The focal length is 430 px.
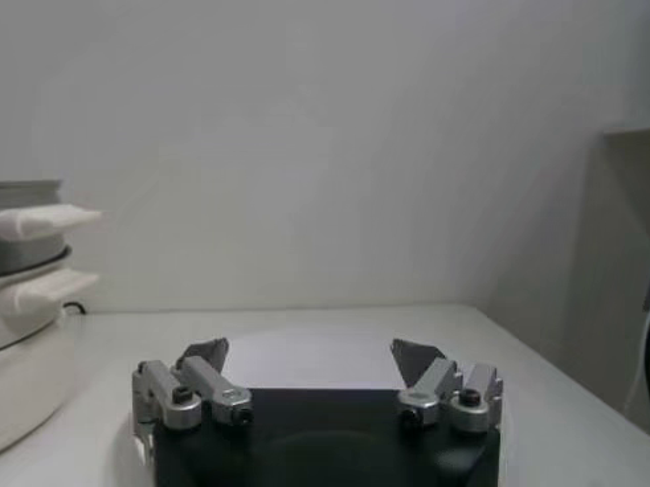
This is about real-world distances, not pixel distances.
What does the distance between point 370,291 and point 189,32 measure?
487 millimetres

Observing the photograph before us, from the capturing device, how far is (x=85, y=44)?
61.9cm

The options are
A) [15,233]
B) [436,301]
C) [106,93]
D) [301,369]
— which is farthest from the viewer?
[436,301]

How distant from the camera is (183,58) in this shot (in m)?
0.63

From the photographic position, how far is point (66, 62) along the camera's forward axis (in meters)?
0.62

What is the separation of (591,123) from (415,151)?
27.6cm

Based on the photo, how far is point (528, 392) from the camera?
0.45 m

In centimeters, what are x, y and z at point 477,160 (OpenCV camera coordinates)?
(23.6, -12.9, 69.6)

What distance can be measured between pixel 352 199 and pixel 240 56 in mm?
275

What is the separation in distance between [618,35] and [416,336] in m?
0.55

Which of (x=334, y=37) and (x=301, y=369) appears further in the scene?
(x=334, y=37)

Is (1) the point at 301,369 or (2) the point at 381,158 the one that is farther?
(2) the point at 381,158

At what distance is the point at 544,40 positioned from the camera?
671 millimetres

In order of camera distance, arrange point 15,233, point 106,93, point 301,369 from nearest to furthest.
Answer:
point 15,233
point 301,369
point 106,93

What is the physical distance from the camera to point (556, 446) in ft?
1.19

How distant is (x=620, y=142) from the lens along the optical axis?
0.71 meters

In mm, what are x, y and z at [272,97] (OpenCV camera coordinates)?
(-81, -221, 653)

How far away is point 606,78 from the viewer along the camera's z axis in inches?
27.19

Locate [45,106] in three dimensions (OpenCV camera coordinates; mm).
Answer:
(-430, -211, 632)

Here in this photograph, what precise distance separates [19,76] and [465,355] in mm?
748

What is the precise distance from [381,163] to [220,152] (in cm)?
25.1

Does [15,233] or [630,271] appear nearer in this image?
[15,233]

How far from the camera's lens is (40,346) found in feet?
1.17
